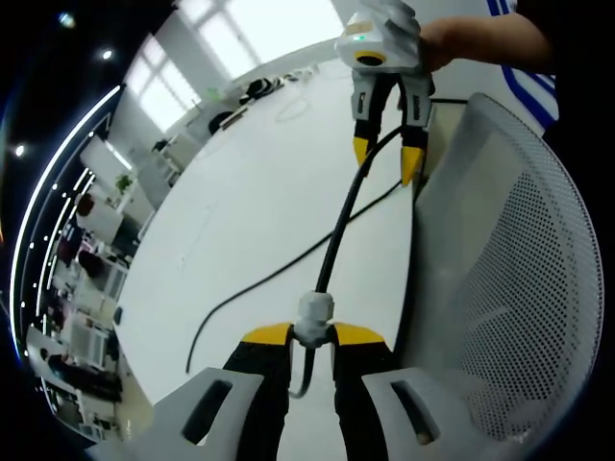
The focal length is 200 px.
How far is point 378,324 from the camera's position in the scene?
0.855 feet

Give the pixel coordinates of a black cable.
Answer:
(346, 216)

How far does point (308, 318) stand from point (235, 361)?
2.05 inches

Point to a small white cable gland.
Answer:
(314, 320)

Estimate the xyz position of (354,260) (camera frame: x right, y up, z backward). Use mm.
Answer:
(73, -49, -330)

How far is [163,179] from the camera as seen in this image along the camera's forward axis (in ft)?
3.452

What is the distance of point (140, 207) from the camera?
225.0 centimetres

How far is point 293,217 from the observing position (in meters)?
0.437

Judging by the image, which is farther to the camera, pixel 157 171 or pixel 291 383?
pixel 157 171

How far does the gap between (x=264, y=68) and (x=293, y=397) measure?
2.769m

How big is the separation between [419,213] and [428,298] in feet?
0.481

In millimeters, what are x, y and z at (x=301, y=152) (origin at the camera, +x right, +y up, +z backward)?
(-26, 234, -568)

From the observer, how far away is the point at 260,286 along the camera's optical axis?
0.375 meters

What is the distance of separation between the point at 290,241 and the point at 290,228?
3.3 centimetres

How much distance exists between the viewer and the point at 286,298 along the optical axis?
342 millimetres

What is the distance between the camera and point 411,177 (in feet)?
0.630

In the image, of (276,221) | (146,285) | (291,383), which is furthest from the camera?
(146,285)

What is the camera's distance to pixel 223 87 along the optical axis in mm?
2100

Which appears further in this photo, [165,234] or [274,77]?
[274,77]
